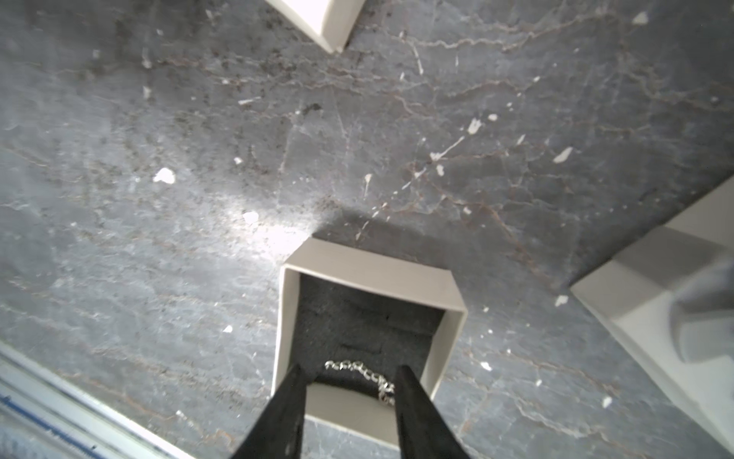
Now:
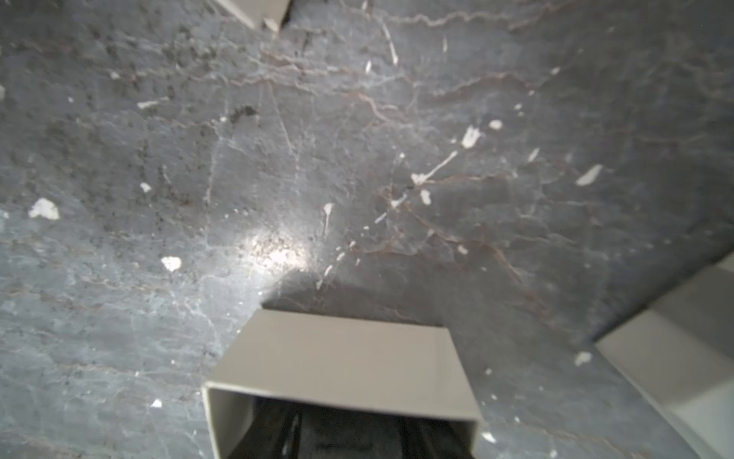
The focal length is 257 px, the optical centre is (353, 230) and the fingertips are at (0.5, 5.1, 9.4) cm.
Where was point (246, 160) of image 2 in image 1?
[311, 142]
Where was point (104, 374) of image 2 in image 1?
[192, 304]
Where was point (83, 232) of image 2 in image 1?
[190, 193]
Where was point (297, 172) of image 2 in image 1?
[347, 150]
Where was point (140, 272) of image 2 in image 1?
[227, 224]
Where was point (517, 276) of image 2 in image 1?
[508, 232]
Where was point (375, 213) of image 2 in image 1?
[403, 181]
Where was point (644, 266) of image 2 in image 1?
[607, 225]
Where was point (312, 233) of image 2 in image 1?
[355, 196]
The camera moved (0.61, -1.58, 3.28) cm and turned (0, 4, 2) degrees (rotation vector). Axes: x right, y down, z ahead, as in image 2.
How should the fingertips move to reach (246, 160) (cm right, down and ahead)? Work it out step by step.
Same point in image 1: (311, 142)
Lens distortion: small
Without the rotation = (311, 142) rotated by (0, -4, -2) degrees = (289, 143)
Disparity in x = 289 - 246 = 43 px
Pixels from centre = 289 - 353 = -64 px
Depth = (focal length * move right - pixels from centre * move ahead) / disparity = (257 * 0.61 - (-64) * 3.28) / 43 = (156.77 - (-209.92)) / 43 = 366.69 / 43 = 8.5 cm
Right of the camera ≈ -3.6 cm
Down from the camera ≈ -2.1 cm
Offset = (right, down, depth) - fingertips = (-3.6, -2.1, 8.5) - (0.5, 5.1, 9.4) = (-4.1, -7.2, -0.9) cm
Between the fingers? no
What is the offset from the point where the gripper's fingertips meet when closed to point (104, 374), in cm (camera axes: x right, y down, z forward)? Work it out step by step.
Same point in image 1: (192, 304)
Lens distortion: small
Without the rotation = (192, 304) rotated by (0, -4, -2) degrees = (169, 314)
Disparity in x = 169 - 104 = 65 px
Pixels from centre = 169 - 353 = -184 px
Depth = (focal length * move right - pixels from centre * move ahead) / disparity = (257 * 0.61 - (-184) * 3.28) / 65 = (156.77 - (-603.52)) / 65 = 760.29 / 65 = 11.7 cm
Right of the camera ≈ -11.4 cm
Down from the camera ≈ 6.2 cm
Offset = (right, down, depth) - fingertips = (-11.4, 6.2, 11.7) - (0.5, 5.1, 9.4) = (-11.9, 1.1, 2.3) cm
Between the fingers? no
